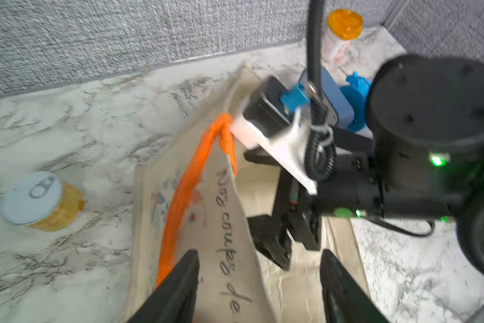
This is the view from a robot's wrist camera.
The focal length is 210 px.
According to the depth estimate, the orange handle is 0.152 meters from the camera.
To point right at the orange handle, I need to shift 0.027 meters to the left and 0.028 meters up.
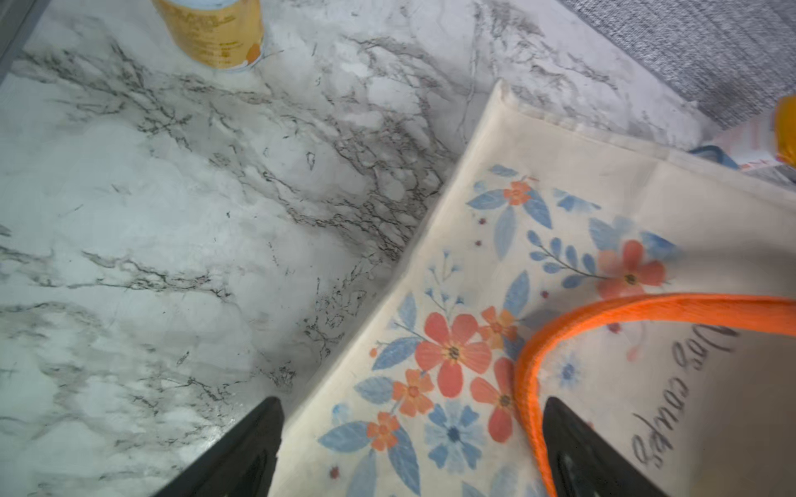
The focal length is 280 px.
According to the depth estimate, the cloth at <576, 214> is 0.200 meters from the camera.
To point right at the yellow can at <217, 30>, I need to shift 0.139 meters to the left and 0.133 meters up.
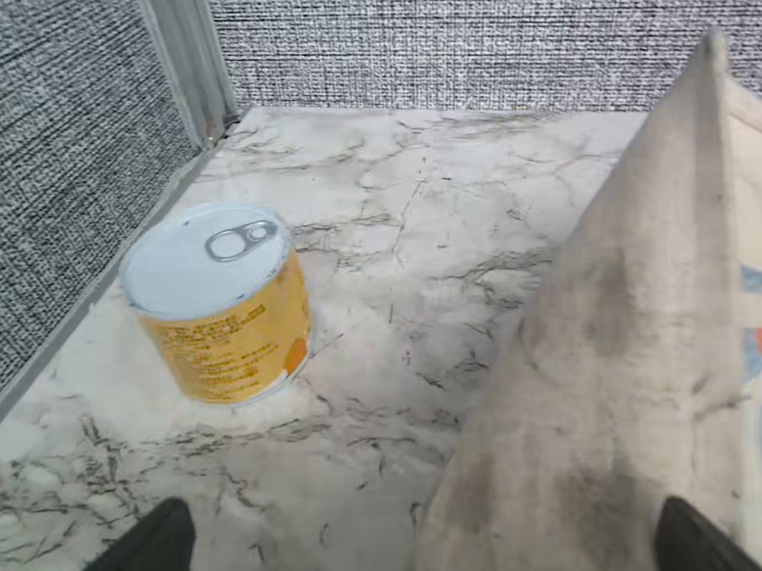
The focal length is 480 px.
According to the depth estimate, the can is 0.198 meters from the camera.
